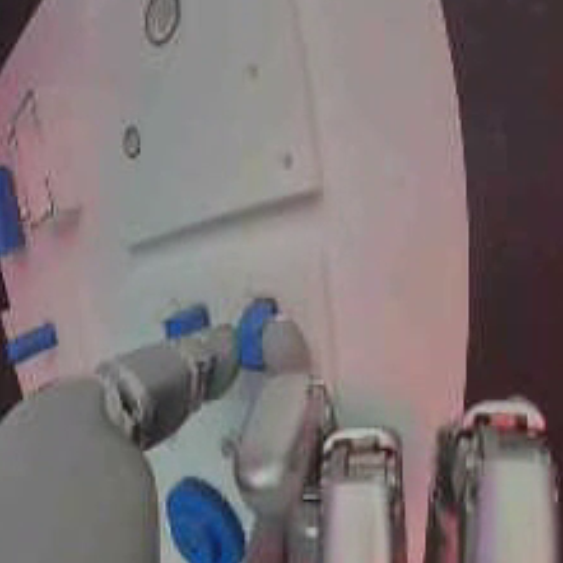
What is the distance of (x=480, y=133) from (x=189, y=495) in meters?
0.20

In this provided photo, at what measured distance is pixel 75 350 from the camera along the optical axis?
22.6 centimetres

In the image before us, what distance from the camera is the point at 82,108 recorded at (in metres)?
0.18

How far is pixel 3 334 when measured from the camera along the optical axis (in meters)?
0.31

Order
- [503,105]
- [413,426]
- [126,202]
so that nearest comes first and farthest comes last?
[503,105] → [413,426] → [126,202]

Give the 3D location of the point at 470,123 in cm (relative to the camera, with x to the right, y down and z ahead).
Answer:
(6.4, -4.6, 11.0)

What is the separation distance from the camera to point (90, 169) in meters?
0.18

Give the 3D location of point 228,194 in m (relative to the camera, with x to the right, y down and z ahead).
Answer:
(-0.021, -0.029, 0.145)

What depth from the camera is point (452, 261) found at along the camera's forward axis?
0.12m

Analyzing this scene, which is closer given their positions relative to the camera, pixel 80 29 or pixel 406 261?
pixel 406 261

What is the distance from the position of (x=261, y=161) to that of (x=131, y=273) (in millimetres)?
96

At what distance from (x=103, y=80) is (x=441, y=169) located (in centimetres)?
16.7

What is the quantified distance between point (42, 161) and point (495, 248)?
236 mm

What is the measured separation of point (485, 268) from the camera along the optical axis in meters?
0.11

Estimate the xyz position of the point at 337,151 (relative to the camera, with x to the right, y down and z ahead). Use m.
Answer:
(0.021, -0.039, 0.129)

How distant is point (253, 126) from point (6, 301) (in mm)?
316

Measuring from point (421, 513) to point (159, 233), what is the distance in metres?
0.16

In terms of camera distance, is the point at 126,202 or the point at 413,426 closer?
the point at 413,426

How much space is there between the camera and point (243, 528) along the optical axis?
7.25 inches

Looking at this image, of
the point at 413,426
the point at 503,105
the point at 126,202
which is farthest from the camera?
the point at 126,202

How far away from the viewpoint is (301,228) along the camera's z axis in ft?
0.46

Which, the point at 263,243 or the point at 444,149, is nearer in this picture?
the point at 444,149

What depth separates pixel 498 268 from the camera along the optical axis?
0.11m
